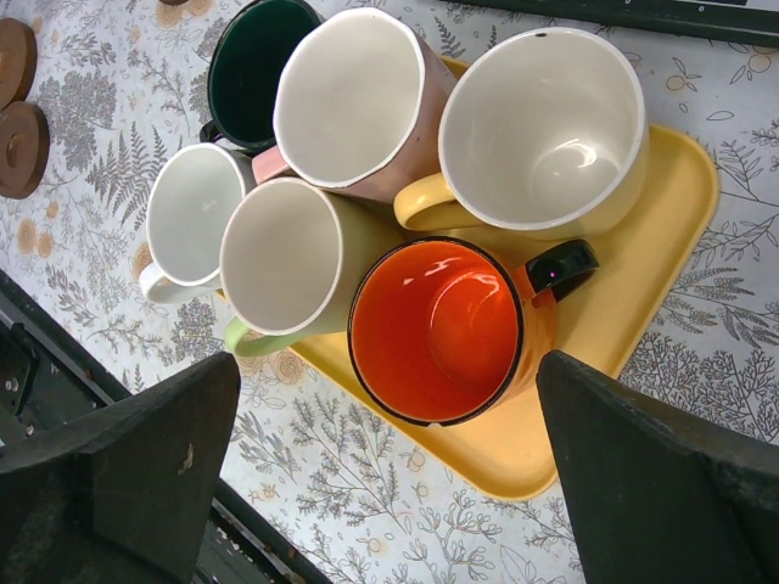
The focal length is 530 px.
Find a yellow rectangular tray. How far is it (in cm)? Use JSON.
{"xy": [494, 449], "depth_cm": 31.1}
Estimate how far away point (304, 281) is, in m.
0.283
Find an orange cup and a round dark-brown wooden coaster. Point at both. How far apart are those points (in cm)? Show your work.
Orange cup: at (452, 331), depth ≈ 31.2 cm
Round dark-brown wooden coaster: at (18, 146), depth ≈ 58.7 cm
Offset in the image plane ≈ 49.4 cm
Depth offset = 58.7 - 31.2 = 27.5 cm
Total distance = √(offset in the image plane² + depth offset²) = √(49.4² + 27.5²) = 56.5 cm
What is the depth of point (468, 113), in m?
0.232
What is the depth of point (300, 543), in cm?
38.2
